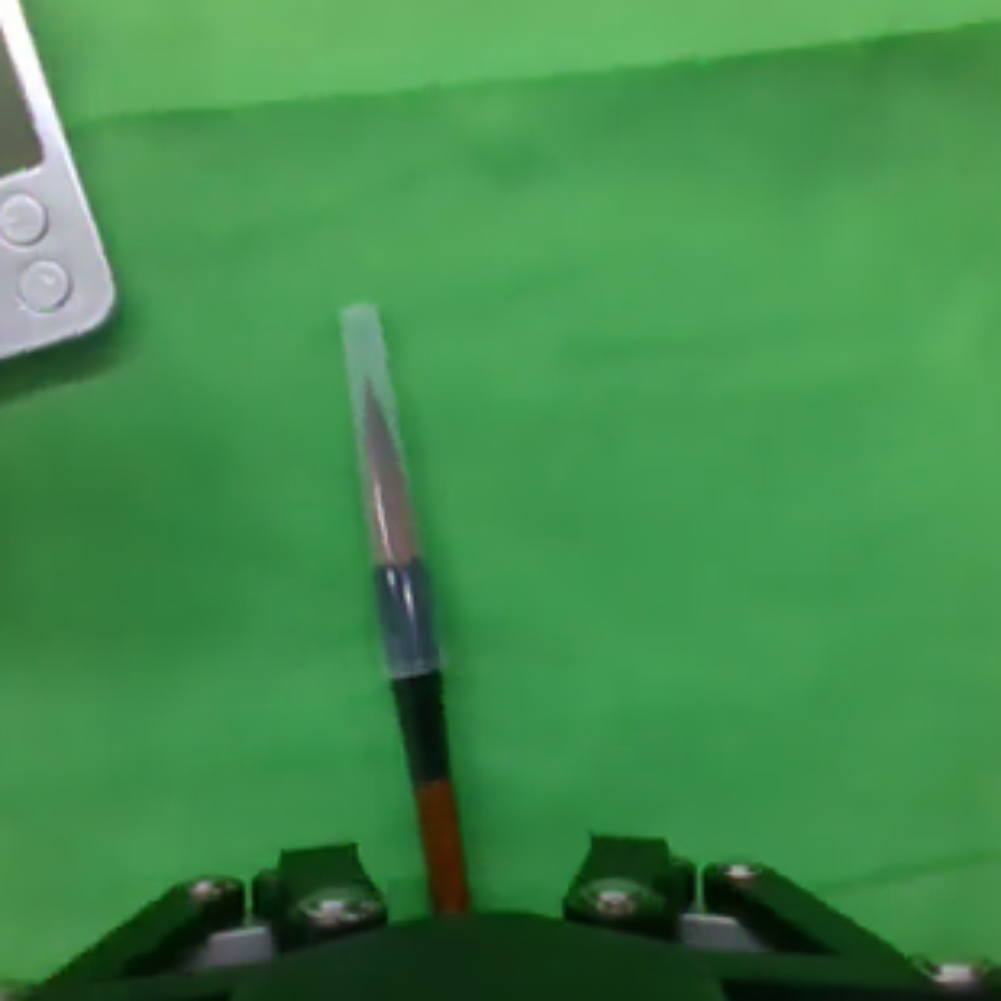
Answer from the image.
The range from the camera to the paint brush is 27 centimeters.
